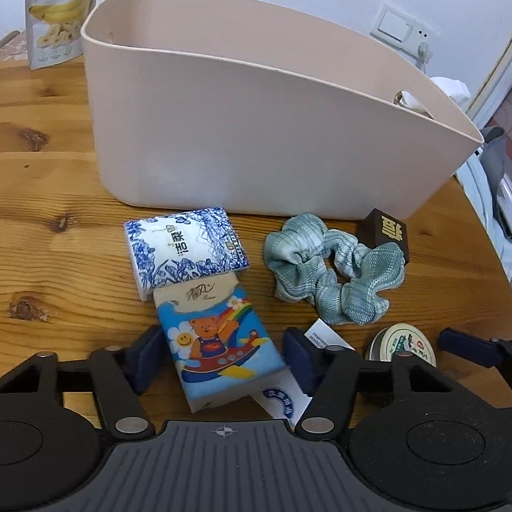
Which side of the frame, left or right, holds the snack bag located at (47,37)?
Left

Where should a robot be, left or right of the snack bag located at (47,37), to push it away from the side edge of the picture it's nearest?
Left

